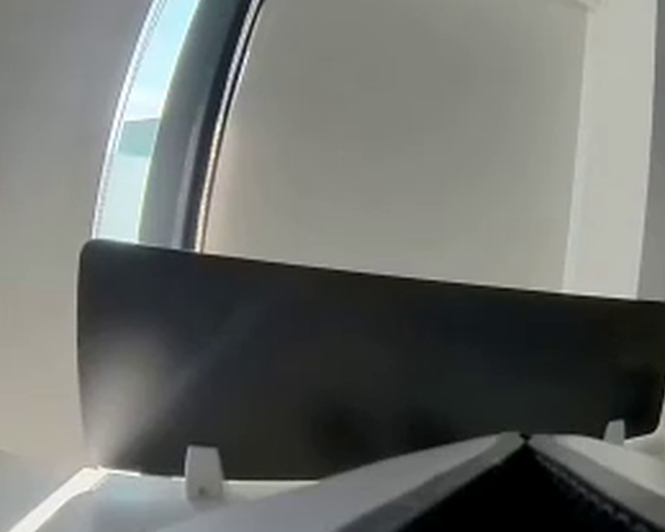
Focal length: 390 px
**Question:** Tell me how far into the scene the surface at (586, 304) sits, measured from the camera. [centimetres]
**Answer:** The surface at (586, 304) sits about 43.0 centimetres away.

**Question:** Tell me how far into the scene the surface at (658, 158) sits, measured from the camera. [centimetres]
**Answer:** The surface at (658, 158) sits about 50.9 centimetres away.

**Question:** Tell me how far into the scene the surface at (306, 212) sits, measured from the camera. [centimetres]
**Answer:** The surface at (306, 212) sits about 66.1 centimetres away.

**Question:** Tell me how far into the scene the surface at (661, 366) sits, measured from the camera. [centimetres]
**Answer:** The surface at (661, 366) sits about 44.7 centimetres away.

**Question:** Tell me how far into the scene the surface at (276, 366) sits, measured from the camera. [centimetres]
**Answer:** The surface at (276, 366) sits about 41.6 centimetres away.

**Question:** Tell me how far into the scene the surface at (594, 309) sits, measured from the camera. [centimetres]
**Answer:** The surface at (594, 309) sits about 43.2 centimetres away.

